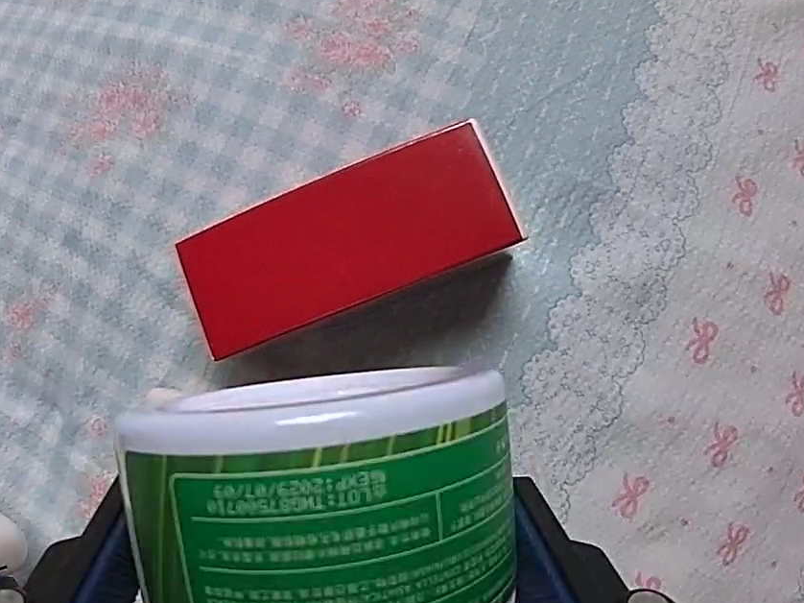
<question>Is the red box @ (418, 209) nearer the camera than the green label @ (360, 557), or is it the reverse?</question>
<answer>The green label is nearer.</answer>
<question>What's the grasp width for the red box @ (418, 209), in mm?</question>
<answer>Close to 41 mm.</answer>
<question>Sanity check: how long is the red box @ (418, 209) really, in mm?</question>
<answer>102 mm, roughly.</answer>
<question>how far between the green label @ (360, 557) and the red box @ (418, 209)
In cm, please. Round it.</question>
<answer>12 cm</answer>
